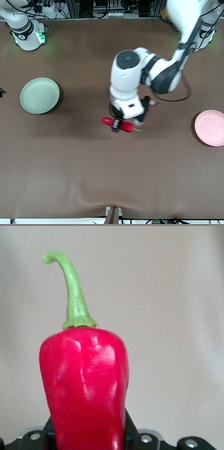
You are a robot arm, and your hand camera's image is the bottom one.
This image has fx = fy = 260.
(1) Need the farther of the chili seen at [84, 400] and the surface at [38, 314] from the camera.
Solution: the surface at [38, 314]
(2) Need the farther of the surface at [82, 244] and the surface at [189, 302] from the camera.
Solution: the surface at [189, 302]
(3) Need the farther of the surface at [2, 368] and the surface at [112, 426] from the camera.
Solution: the surface at [2, 368]
